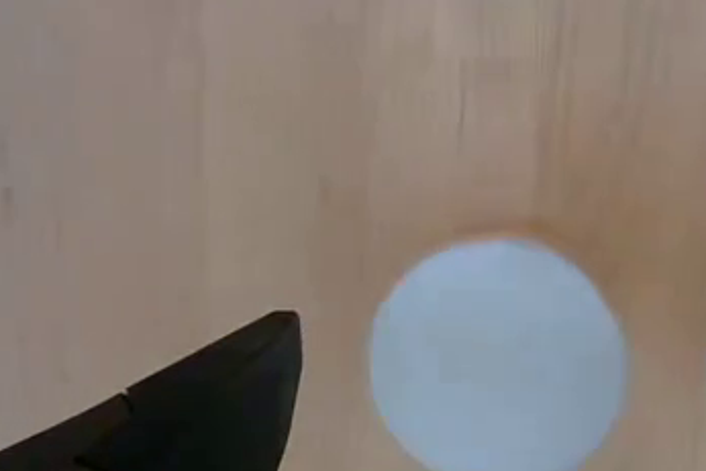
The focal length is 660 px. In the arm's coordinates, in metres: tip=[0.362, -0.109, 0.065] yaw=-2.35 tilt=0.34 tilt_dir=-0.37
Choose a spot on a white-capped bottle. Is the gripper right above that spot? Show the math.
White-capped bottle: pixel (498, 361)
Spot straight below the gripper: (507, 342)
Offset right in the image ≈ -0.001 m
Offset up in the image ≈ -0.004 m
Image right, in the arm's axes = (cos(yaw), sin(yaw)) = (cos(-2.35), sin(-2.35)) = (-0.703, -0.711)
Image up, in the arm's axes = (-sin(yaw), cos(yaw)) = (0.711, -0.703)
Move = offset right * image right + offset up * image up = -0.001 * (-0.703, -0.711) + (-0.004) * (0.711, -0.703) = (-0.002, 0.004) m
Target = tip + move = (0.362, -0.109) + (-0.002, 0.004) = (0.360, -0.105) m
Length of the move = sqrt((-0.002)^2 + 0.004^2) = 0.004 m
Lined up (within 0.02 m)? 0.004 < 0.02, so yes
